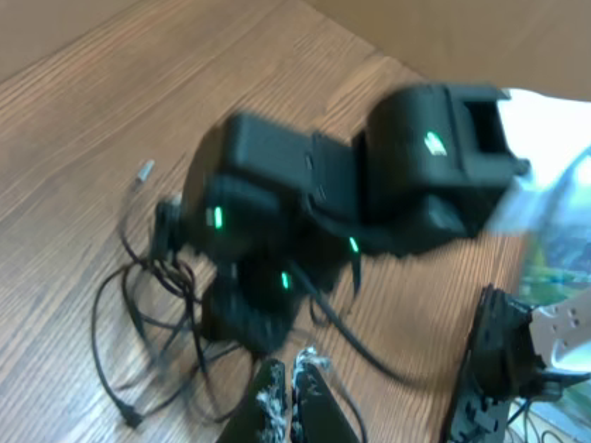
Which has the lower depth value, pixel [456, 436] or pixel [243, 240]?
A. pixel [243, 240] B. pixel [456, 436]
A.

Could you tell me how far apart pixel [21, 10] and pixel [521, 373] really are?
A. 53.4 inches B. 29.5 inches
B.

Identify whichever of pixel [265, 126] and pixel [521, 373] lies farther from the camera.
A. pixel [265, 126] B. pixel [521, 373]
B.

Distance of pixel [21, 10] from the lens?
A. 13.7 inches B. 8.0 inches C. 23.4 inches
C.

